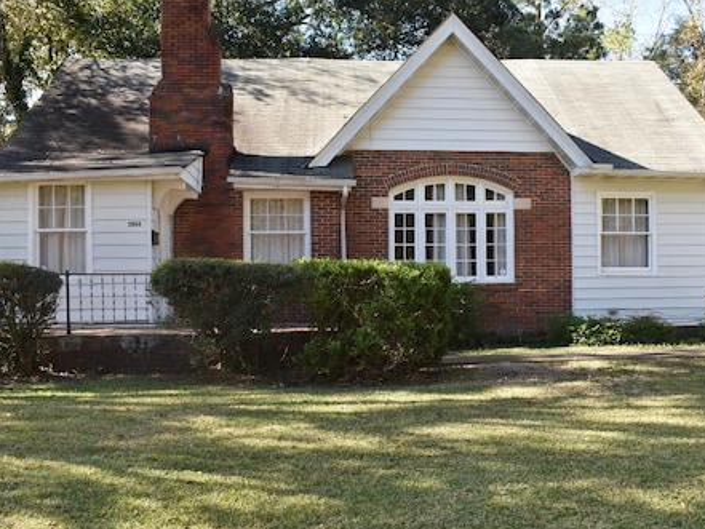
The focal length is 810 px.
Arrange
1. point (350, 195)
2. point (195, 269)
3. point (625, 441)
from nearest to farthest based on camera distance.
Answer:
point (625, 441), point (195, 269), point (350, 195)

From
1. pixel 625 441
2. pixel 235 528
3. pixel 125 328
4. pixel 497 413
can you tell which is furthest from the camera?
pixel 125 328

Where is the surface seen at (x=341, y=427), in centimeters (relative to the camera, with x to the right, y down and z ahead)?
(-10, 149, 731)

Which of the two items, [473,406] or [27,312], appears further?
[27,312]

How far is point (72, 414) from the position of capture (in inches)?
308

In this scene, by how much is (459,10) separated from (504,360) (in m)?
23.1

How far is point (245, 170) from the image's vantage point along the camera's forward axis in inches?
572

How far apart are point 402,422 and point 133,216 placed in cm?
716

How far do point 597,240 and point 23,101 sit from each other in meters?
20.0

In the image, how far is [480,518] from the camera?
185 inches

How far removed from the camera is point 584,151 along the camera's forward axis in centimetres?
1530

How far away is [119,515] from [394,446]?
2.48 m

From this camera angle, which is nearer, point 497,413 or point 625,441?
point 625,441

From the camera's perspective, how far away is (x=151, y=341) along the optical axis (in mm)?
11053

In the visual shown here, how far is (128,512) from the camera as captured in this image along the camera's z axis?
4.82m

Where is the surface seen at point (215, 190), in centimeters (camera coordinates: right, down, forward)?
(-244, -131, 1451)

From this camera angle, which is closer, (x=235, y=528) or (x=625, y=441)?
(x=235, y=528)

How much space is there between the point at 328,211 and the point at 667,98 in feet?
27.2

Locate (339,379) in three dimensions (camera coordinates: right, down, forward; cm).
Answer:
(-16, 147, 1026)

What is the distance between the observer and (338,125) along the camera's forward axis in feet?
53.1

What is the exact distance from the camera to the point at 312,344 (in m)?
10.0

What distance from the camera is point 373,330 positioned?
9854 millimetres

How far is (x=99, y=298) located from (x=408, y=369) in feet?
18.0
